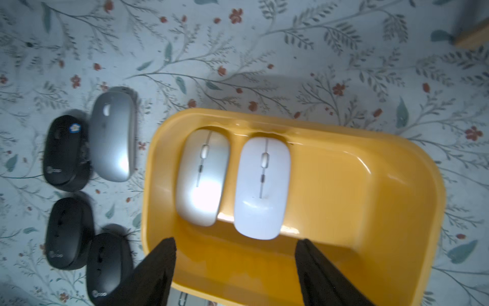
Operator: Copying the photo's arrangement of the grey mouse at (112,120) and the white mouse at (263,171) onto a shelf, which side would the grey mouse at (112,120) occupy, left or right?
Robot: left
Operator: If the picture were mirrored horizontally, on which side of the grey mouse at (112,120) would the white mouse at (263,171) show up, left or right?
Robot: left
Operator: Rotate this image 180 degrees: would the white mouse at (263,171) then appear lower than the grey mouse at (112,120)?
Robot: no
